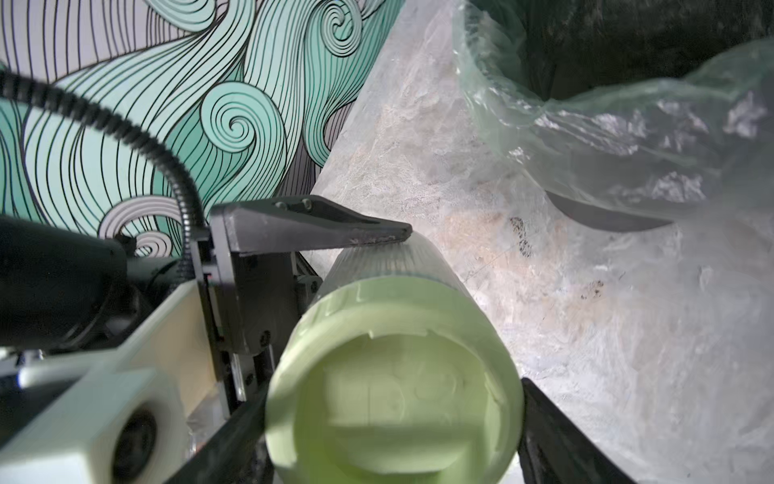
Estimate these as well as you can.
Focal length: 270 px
How much space is there between your fingertips and the pale yellow-green lid?

~1.2 centimetres

